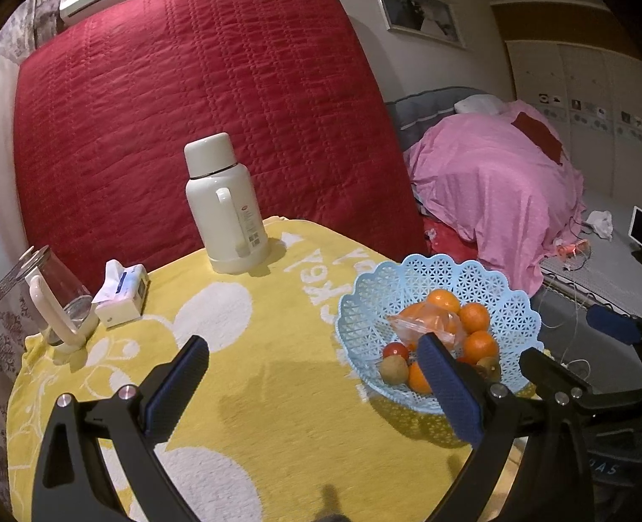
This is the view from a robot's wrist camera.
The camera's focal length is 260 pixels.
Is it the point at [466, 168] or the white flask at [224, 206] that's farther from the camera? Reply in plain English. The point at [466, 168], I'd say.
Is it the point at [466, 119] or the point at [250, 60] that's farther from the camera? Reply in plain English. The point at [466, 119], I'd say.
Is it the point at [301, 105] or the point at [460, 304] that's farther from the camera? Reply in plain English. The point at [301, 105], I'd say.
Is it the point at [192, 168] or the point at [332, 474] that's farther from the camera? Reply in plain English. The point at [192, 168], I'd say.
